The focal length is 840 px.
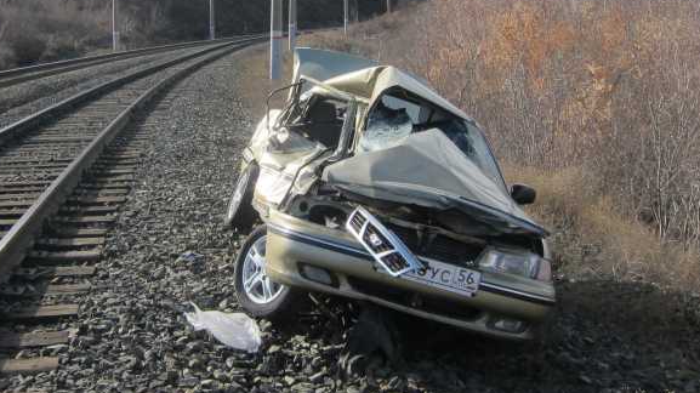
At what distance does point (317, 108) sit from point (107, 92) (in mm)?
13999

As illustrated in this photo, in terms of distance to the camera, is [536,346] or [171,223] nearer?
[536,346]

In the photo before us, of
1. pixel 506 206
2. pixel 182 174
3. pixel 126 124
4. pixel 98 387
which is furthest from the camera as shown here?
pixel 126 124

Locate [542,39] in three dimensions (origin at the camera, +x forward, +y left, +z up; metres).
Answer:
(14.41, -3.19, 2.64)

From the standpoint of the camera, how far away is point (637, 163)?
10.4 m

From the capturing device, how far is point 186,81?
2411cm

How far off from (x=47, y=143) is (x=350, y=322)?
810cm

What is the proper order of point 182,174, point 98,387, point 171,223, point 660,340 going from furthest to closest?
1. point 182,174
2. point 171,223
3. point 660,340
4. point 98,387

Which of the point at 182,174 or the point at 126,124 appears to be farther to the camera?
the point at 126,124

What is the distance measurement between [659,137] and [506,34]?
5.56 metres

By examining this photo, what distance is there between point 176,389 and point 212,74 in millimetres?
23701

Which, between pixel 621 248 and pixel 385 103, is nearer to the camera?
pixel 385 103

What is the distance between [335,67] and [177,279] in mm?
2632

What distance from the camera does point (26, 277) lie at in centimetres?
590

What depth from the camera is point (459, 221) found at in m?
4.75

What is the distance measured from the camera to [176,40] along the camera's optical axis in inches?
2927

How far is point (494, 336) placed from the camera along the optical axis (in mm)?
4767

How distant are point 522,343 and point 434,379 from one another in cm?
77

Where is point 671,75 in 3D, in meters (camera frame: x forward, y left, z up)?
(10.42, -3.78, 1.44)

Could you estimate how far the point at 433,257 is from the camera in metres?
4.73

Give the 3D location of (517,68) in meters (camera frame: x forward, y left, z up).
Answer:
(13.84, -2.66, 2.07)

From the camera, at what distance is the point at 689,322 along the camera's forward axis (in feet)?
20.6

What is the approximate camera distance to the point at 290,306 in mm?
5014
